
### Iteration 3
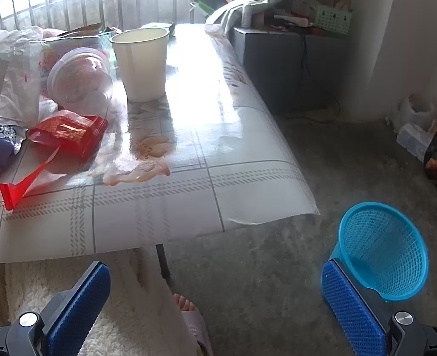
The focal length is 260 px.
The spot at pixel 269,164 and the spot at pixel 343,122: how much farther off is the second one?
about 971 millimeters
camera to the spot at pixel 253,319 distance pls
about 562 millimeters
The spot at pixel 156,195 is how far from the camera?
about 205 millimeters
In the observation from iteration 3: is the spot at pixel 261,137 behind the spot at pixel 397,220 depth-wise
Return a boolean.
false

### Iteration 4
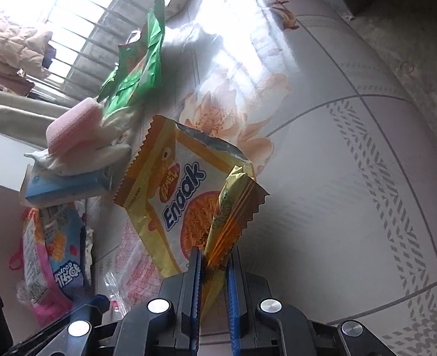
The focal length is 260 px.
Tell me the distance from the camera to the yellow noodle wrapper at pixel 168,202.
about 127 millimeters
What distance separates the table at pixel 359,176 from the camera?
about 98 millimeters
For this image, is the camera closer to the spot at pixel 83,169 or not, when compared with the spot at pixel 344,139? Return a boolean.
false
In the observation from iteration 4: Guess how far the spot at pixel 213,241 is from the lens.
about 93 millimeters
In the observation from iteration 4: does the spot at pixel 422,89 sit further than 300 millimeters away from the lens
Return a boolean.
true
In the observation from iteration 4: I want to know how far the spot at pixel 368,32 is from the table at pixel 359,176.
about 781 millimeters
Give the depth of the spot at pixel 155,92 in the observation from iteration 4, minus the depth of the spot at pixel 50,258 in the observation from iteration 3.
125 millimeters
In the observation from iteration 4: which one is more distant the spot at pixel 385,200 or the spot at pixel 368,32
the spot at pixel 368,32
